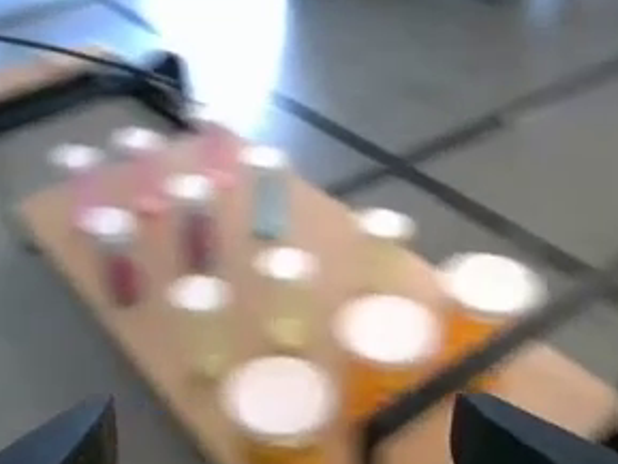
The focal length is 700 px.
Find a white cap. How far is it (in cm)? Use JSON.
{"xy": [274, 390], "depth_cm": 31.4}
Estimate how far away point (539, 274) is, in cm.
169.6
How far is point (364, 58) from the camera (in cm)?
268.6
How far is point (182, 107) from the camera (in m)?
0.71
